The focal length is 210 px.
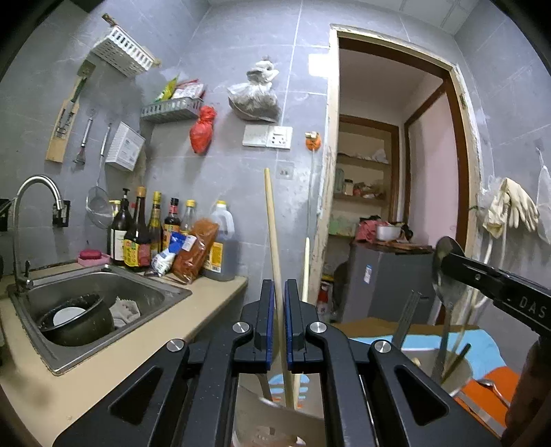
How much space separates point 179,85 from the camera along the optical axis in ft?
2.209

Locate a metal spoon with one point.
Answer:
[447, 296]

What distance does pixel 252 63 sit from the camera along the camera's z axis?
693 millimetres

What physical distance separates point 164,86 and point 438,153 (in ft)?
5.715

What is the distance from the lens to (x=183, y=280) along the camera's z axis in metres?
0.578

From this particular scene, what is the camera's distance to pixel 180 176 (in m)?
0.746

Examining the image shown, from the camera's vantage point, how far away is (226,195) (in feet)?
2.383

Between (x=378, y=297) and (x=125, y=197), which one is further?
(x=378, y=297)

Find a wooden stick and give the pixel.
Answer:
(274,241)

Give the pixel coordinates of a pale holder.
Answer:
(276, 426)

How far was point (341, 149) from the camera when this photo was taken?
1.977 meters

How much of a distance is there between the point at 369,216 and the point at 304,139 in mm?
1528

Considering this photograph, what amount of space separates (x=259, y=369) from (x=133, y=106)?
950mm

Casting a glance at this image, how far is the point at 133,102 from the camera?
22.97 inches

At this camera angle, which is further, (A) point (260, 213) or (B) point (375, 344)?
(A) point (260, 213)

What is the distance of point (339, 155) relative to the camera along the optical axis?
193.2 centimetres

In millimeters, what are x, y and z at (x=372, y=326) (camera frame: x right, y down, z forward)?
(203, 200, 387)

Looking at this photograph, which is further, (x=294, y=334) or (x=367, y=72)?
(x=367, y=72)

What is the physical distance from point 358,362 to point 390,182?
2138 mm

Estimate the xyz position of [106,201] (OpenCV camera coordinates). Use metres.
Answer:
(-0.610, -0.110, 0.572)
